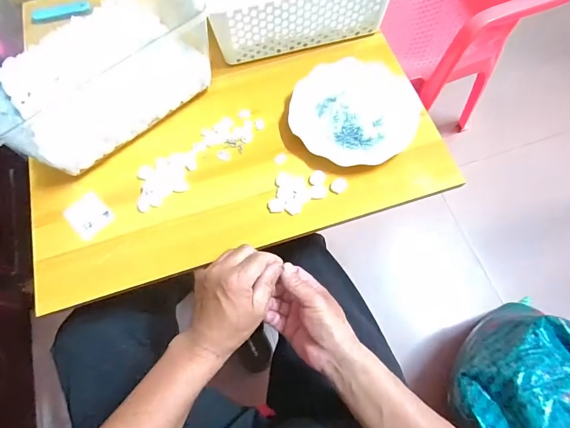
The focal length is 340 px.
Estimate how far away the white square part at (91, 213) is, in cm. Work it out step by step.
Opposite edges: (72, 229), (104, 203)
Real span ≈ 5.7 cm
Span in the image = √((104 - 72)² + (229 - 203)²) = 41 px
Distance from the camera = focal length × real span / span in the image = 340 × 5.7 / 41 = 47.3 cm
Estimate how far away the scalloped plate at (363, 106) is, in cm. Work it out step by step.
Opposite edges: (288, 111), (421, 111)
Real span ≈ 20.1 cm
Span in the image = 421 - 288 = 133 px
Distance from the camera = focal length × real span / span in the image = 340 × 20.1 / 133 = 51.4 cm
